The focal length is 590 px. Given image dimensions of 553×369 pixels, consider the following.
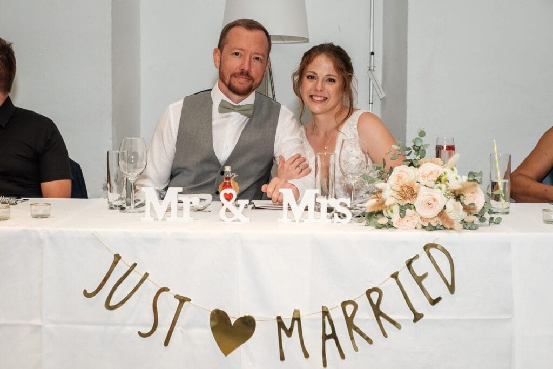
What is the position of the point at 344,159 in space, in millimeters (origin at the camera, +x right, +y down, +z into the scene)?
(191, -70, 1658)

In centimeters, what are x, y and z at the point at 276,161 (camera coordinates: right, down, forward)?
(0, -11, 274)

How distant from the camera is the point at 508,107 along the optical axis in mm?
3277

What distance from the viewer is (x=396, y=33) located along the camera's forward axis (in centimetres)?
344

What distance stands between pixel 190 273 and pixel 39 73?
212cm

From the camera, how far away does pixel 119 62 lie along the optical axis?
10.9 ft

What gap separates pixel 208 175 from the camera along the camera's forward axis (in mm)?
2549

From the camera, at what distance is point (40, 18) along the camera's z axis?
10.3 ft

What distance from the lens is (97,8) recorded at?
312 centimetres

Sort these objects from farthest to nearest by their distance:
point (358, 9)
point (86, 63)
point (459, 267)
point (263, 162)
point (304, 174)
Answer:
point (358, 9), point (86, 63), point (263, 162), point (304, 174), point (459, 267)

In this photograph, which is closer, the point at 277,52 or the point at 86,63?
the point at 86,63

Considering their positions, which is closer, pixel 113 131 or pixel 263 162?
pixel 263 162

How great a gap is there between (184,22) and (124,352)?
8.72 feet

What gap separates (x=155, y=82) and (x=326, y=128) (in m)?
1.45

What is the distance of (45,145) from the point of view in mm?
2523

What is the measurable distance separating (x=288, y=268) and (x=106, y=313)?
49 centimetres

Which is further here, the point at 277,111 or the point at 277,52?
the point at 277,52

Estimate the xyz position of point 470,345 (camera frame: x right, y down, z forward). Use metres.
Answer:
(0.50, 0.41, 1.51)

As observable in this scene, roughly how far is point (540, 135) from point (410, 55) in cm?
86

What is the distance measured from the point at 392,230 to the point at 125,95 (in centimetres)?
233

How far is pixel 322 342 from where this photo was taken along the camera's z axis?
1509 millimetres

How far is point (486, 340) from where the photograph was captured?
1.51 m

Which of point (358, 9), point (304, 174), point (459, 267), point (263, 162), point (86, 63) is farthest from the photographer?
point (358, 9)
